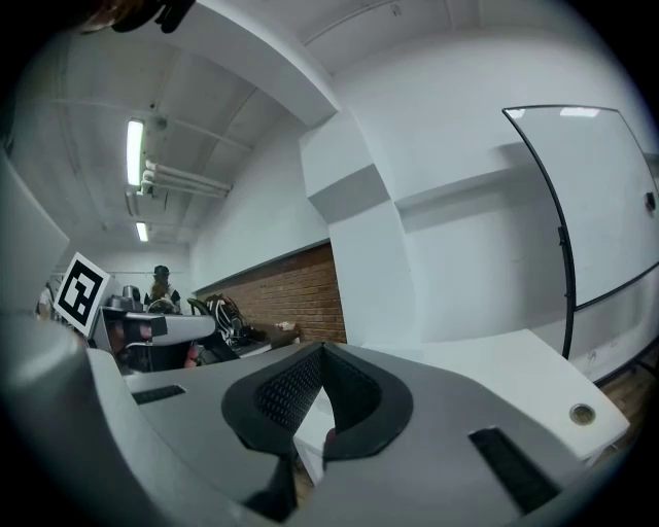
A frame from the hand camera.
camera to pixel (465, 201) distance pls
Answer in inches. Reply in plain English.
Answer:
In camera coordinates, pixel (465, 201) has a depth of 25.6 in.
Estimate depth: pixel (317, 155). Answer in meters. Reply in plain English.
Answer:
Pixel (317, 155) is at a depth of 0.815 m.
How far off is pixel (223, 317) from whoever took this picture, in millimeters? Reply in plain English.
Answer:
The depth of pixel (223, 317) is 1081 mm.
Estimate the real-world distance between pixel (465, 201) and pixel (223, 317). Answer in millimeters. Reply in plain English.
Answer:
Taking depth into account, pixel (465, 201) and pixel (223, 317) are 1818 mm apart.
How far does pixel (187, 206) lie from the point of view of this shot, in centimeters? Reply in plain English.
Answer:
Pixel (187, 206) has a depth from the camera of 251.5 cm.
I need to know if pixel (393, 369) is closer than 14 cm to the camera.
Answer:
Yes.
